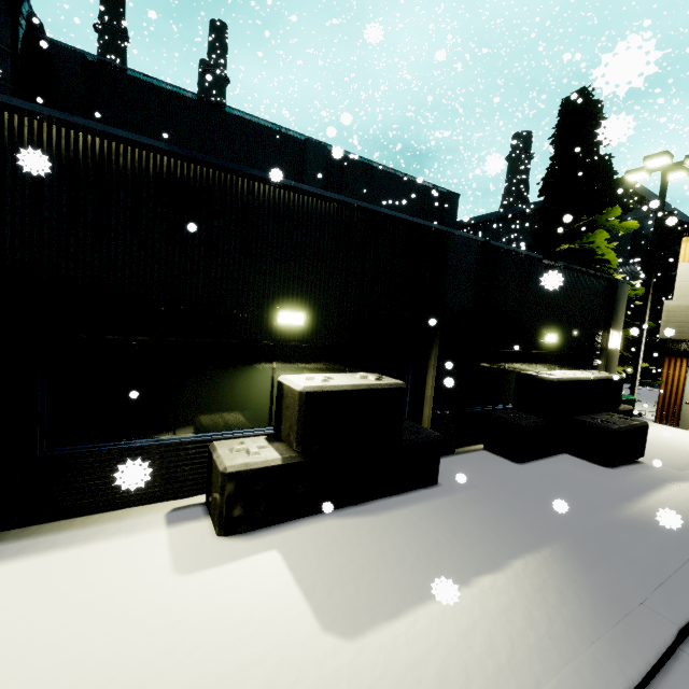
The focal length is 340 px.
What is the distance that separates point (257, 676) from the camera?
9.15ft

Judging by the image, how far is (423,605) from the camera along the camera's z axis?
143 inches

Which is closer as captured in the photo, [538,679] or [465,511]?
[538,679]

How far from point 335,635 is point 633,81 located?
4.26 m

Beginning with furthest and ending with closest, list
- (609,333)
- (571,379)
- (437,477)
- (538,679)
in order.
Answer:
(609,333)
(571,379)
(437,477)
(538,679)

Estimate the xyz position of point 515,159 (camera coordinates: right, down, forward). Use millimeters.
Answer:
(21438, -23196, 43281)

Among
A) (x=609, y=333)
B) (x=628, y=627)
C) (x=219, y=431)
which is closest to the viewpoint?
(x=628, y=627)

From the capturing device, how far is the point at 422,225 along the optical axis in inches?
272

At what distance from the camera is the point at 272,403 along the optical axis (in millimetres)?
5957

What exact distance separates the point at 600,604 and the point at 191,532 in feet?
16.1

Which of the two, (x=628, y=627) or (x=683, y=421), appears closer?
(x=628, y=627)

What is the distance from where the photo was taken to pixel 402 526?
502 centimetres

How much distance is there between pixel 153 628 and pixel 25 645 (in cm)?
97

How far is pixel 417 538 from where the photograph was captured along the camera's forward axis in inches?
187

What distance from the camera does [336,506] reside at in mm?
5285

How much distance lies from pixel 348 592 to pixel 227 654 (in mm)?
1300

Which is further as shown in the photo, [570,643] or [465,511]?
[465,511]

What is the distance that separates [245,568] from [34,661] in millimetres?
1798

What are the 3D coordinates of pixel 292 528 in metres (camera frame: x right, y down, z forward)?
(-0.72, 2.55, 4.78)

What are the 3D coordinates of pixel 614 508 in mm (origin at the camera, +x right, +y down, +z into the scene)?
(4776, 2908, 6102)

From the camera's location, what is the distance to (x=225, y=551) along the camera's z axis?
4.19 meters

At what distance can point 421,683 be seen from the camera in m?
2.85

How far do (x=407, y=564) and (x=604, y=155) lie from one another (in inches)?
710
